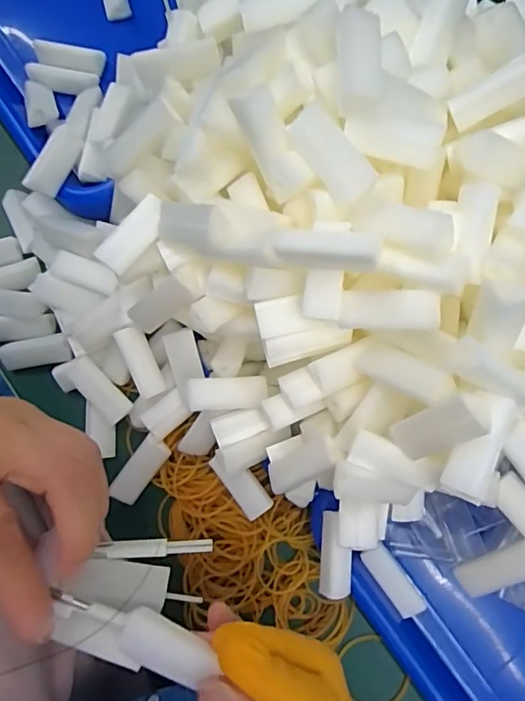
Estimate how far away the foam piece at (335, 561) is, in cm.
28.8
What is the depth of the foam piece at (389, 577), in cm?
31.0
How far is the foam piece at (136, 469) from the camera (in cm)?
32.4
